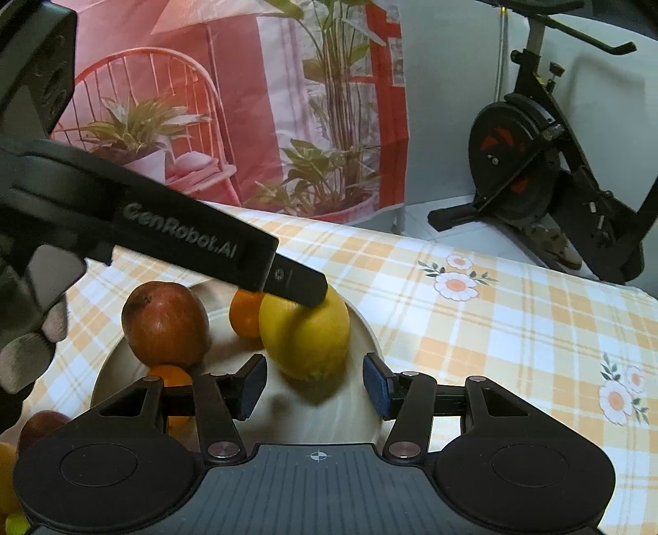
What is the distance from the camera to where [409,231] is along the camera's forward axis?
1.151m

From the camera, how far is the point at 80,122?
42.4 cm

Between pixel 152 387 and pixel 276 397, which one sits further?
pixel 276 397

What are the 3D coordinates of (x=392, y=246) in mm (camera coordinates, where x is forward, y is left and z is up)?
(296, -76, 41)

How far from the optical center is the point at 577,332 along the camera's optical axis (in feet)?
0.593

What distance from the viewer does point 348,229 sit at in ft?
1.103

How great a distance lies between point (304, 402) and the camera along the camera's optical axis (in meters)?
0.177

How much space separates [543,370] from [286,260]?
0.190 metres

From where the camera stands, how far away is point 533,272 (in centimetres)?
24.3

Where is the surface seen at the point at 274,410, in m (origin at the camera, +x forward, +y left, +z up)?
(0.175, 0.025, -0.074)

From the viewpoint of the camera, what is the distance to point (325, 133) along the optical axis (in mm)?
701

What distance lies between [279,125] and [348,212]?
32.9cm

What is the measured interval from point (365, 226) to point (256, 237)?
90.1 centimetres

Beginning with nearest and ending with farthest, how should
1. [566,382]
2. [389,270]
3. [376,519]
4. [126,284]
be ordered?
[376,519]
[566,382]
[389,270]
[126,284]

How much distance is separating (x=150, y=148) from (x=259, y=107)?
0.260 metres

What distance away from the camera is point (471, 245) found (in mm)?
1059
